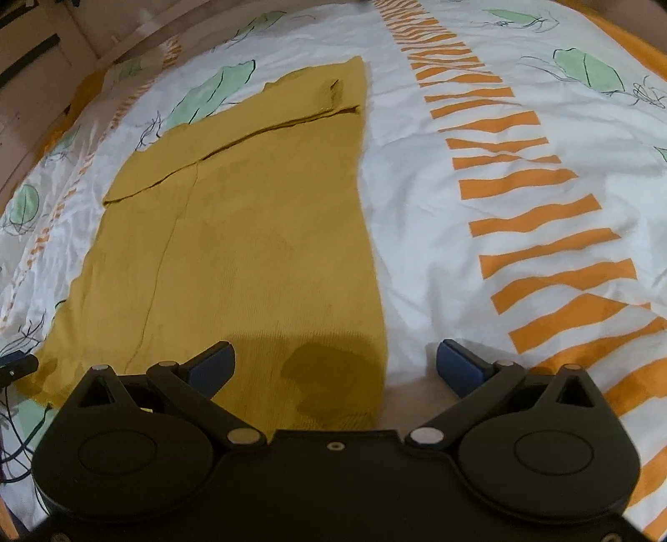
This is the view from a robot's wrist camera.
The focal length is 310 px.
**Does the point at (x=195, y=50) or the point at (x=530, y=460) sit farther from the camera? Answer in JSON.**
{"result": "point at (x=195, y=50)"}

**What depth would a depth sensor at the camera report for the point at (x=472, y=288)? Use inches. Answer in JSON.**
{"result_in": 6.3}

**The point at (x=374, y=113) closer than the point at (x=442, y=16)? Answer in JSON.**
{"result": true}

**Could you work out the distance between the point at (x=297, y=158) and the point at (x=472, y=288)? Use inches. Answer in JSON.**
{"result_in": 7.5}

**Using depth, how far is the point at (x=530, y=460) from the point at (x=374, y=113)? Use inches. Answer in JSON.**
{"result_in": 12.2}

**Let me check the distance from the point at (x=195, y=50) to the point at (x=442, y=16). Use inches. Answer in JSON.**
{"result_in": 35.4}

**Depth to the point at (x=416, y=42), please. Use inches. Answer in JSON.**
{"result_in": 14.5}

